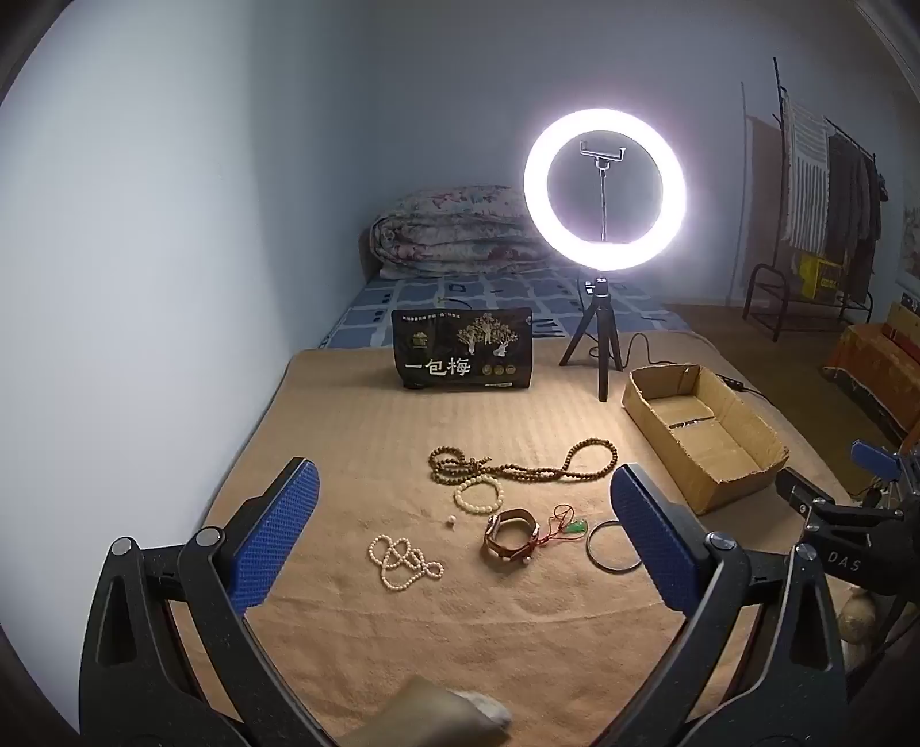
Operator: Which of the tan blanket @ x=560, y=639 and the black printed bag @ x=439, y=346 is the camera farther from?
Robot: The black printed bag.
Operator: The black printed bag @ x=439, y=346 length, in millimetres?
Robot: Approx. 236 mm.
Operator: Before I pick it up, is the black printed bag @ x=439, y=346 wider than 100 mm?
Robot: Yep.
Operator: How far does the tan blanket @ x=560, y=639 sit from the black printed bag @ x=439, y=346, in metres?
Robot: Approx. 0.472 m.
